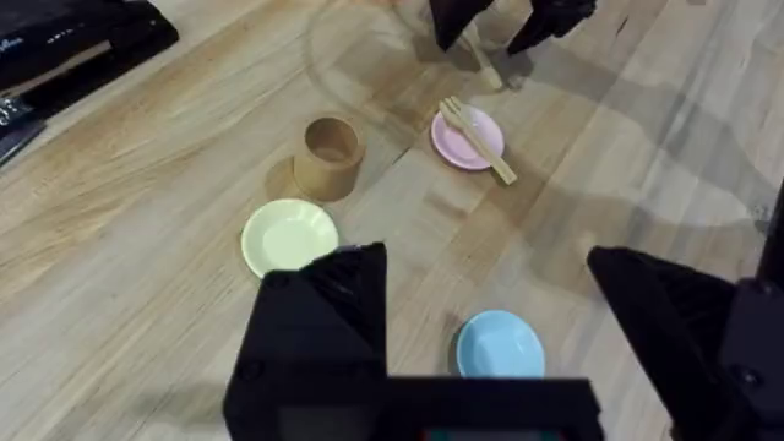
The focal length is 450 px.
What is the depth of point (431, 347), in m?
0.376
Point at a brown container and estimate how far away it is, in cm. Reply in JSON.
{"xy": [322, 145], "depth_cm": 40.3}
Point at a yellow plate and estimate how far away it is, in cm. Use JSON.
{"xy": [289, 233], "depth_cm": 38.5}
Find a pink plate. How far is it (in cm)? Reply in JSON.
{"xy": [453, 146], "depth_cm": 46.1}
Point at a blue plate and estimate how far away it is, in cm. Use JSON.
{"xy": [499, 347], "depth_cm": 38.4}
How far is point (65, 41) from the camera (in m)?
0.359
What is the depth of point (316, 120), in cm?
37.6
